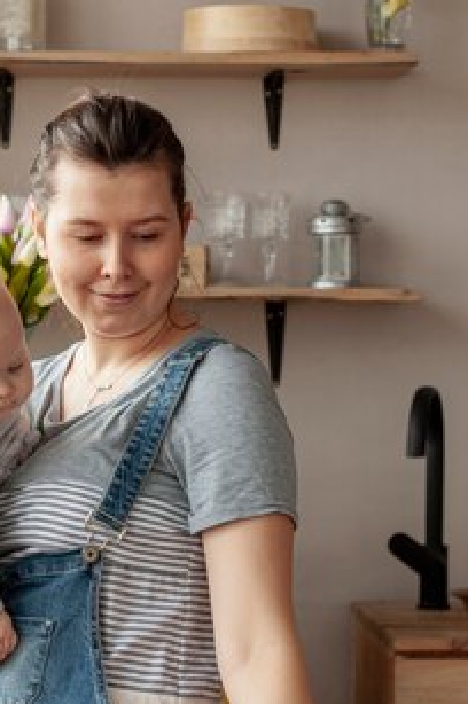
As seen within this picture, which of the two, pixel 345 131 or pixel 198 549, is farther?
pixel 345 131

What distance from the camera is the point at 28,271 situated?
9.61 feet

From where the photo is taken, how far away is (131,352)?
1.94m

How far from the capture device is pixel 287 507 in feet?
5.86

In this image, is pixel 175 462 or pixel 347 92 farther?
pixel 347 92

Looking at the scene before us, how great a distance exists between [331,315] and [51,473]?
211 cm

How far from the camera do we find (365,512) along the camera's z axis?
3.96 m

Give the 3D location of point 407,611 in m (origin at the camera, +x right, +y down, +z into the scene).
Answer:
(0.32, 0.47, 3.75)

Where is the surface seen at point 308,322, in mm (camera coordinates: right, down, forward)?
(142, -57, 3947)

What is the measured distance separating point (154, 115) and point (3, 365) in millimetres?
276

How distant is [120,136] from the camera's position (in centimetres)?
186

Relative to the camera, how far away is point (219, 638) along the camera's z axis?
1.77 meters

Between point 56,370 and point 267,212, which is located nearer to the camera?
point 56,370

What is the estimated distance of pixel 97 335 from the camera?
1.94 m

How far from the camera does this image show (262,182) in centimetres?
393

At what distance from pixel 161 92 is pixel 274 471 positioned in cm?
221

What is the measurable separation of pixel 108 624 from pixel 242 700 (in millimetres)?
137

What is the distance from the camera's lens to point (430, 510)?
12.4 feet

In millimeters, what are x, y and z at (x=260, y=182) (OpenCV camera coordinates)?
(49, -321, 3925)

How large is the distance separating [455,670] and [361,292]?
2.41ft

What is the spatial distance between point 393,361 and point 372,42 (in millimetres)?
605
